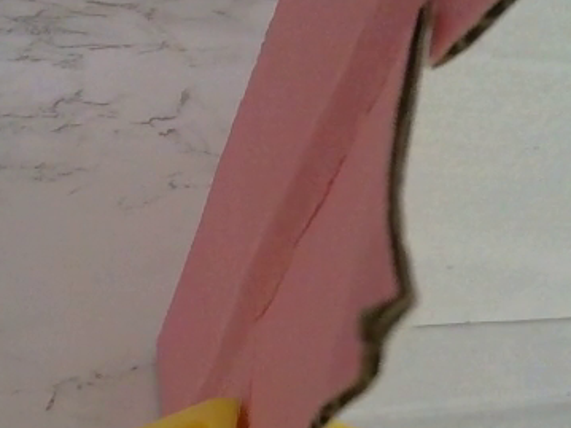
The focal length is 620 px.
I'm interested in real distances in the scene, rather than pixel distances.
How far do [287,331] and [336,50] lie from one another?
0.109 ft

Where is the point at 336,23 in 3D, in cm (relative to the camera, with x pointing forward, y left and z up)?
(7.3, -0.6, 2.2)

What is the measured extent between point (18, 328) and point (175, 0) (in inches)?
6.78

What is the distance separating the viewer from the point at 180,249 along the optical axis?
18.3 cm

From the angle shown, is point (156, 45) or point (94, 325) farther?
point (156, 45)

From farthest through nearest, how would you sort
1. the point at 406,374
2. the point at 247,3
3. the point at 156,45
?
the point at 247,3 > the point at 156,45 > the point at 406,374

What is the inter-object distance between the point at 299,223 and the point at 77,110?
15.2 cm

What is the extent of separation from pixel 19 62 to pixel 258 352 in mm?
172

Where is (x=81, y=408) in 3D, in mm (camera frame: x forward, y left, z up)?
(142, 48, -46)

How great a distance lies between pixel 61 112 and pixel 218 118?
0.055m

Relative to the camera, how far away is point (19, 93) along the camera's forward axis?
0.203 m

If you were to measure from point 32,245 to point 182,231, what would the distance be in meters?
0.044

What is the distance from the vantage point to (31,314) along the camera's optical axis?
0.501 feet

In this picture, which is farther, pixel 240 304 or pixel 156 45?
pixel 156 45

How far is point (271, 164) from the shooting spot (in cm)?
8.9

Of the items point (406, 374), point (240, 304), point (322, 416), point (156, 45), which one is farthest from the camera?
point (156, 45)

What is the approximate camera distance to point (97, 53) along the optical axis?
230 mm

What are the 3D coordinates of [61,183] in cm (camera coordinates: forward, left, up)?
(18.4, 6.8, 0.9)

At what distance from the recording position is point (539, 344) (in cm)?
20.6

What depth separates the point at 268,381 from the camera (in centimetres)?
7.7

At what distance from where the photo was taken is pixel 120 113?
212 mm

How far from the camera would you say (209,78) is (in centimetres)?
24.2
